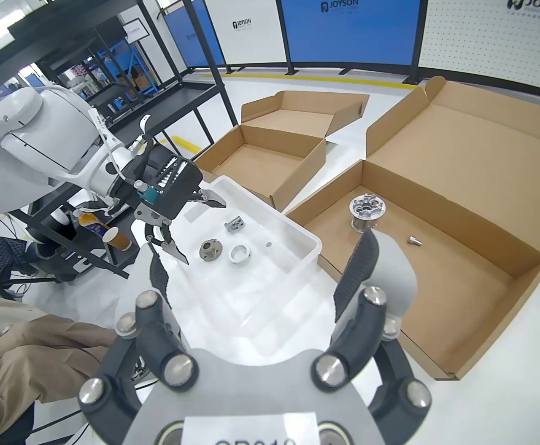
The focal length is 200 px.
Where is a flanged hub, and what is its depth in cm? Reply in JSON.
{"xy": [209, 249], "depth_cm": 44.9}
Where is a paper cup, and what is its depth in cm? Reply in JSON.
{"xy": [114, 237], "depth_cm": 83.0}
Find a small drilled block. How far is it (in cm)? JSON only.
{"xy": [234, 223], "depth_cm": 47.4}
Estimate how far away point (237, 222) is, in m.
0.474
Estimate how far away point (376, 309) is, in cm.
6.9
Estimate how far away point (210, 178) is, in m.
0.606
